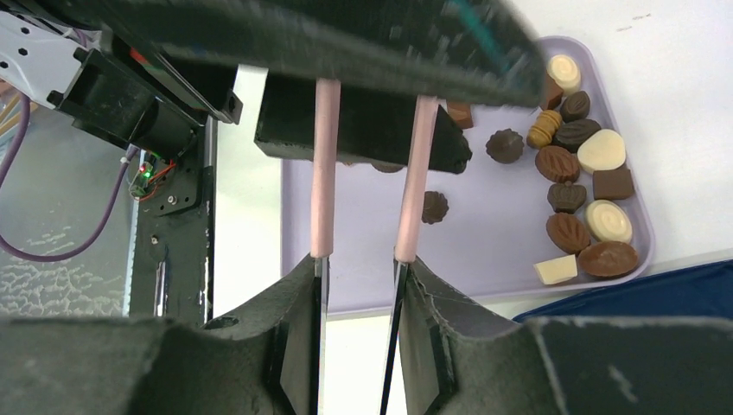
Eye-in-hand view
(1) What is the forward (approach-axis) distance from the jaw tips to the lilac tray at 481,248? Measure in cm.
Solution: About 8.9 cm.
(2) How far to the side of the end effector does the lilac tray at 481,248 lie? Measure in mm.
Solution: Estimate: 99 mm right.
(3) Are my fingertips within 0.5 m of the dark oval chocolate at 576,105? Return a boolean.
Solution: true
